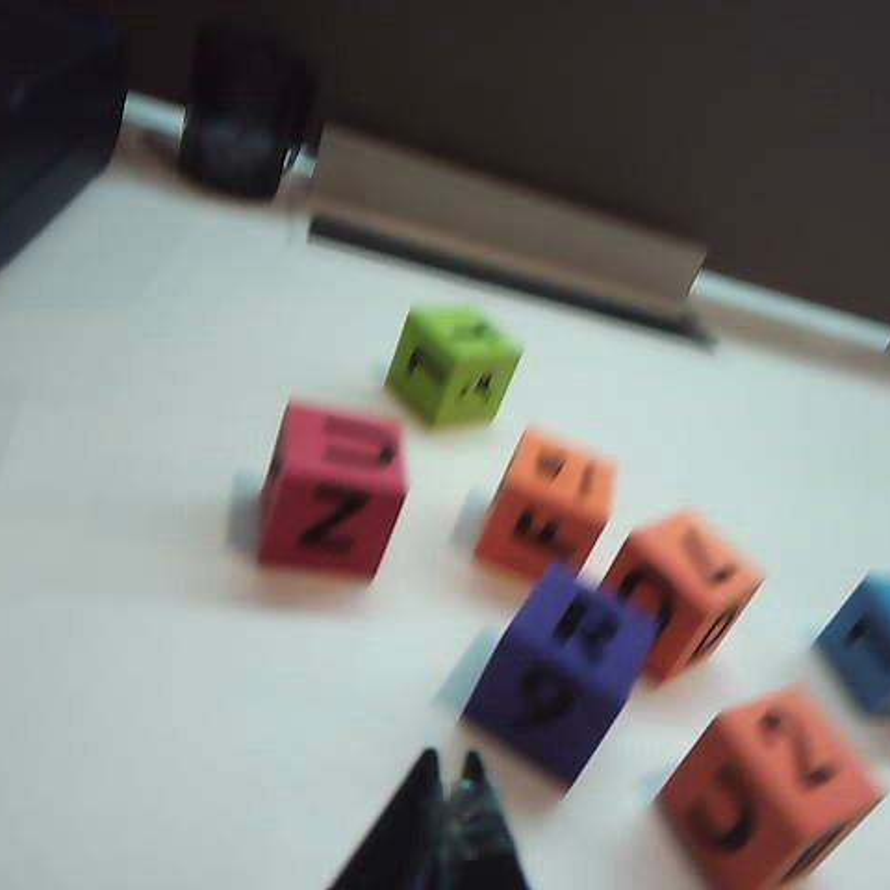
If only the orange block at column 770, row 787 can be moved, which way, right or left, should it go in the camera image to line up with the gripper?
Left.
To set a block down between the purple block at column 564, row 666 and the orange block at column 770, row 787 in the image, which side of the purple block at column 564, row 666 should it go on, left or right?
Right.
